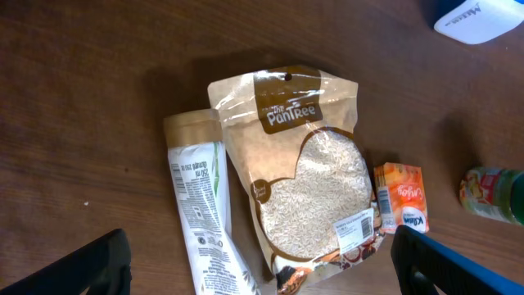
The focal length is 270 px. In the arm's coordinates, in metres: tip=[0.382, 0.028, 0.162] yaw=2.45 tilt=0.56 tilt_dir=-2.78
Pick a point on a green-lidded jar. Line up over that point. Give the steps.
Green-lidded jar: pixel (492, 187)
Going straight down, the gripper lands at: (215, 193)
Error right in the image ≈ 0.341 m
Error up in the image ≈ -0.007 m (measured in the arm's xy plane; from this camera angle, the point appears above the landing spot)
Image right, in the arm's axes = (cos(yaw), sin(yaw)) = (cos(2.45), sin(2.45)) = (-0.770, 0.638)
Image up, in the arm's axes = (-sin(yaw), cos(yaw)) = (-0.638, -0.770)
Move = error right · image right + error up · image up = 0.341 · (-0.770, 0.638) + (-0.007) · (-0.638, -0.770) = (-0.258, 0.223) m
Goal = tip + move = (0.382, 0.028) + (-0.258, 0.223) = (0.124, 0.251) m
Length of the move = √((-0.258)² + 0.223²) = 0.341 m
Lined up before moving (within 0.02 m)? 0.341 ≥ 0.02, so no
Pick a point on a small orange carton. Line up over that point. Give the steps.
Small orange carton: pixel (399, 184)
Going straight down, the gripper lands at: (215, 193)
Error right in the image ≈ 0.207 m
Error up in the image ≈ -0.002 m
Image right, in the arm's axes = (cos(yaw), sin(yaw)) = (cos(2.45), sin(2.45)) = (-0.770, 0.638)
Image up, in the arm's axes = (-sin(yaw), cos(yaw)) = (-0.638, -0.770)
Move = error right · image right + error up · image up = 0.207 · (-0.770, 0.638) + (-0.002) · (-0.638, -0.770) = (-0.158, 0.134) m
Goal = tip + move = (0.382, 0.028) + (-0.158, 0.134) = (0.224, 0.162) m
Length of the move = √((-0.158)² + 0.134²) = 0.207 m
Lined up before moving (within 0.02 m)? 0.207 ≥ 0.02, so no
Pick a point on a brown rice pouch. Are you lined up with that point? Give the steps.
Brown rice pouch: pixel (286, 106)
Going straight down, the gripper lands at: (215, 193)
Error right in the image ≈ 0.076 m
Error up in the image ≈ 0.080 m
Image right, in the arm's axes = (cos(yaw), sin(yaw)) = (cos(2.45), sin(2.45)) = (-0.770, 0.638)
Image up, in the arm's axes = (-sin(yaw), cos(yaw)) = (-0.638, -0.770)
Move = error right · image right + error up · image up = 0.076 · (-0.770, 0.638) + 0.080 · (-0.638, -0.770) = (-0.110, -0.013) m
Goal = tip + move = (0.382, 0.028) + (-0.110, -0.013) = (0.272, 0.015) m
Length of the move = √((-0.110)² + (-0.013)²) = 0.111 m
Lined up (within 0.02 m)? 0.111 ≥ 0.02, so no
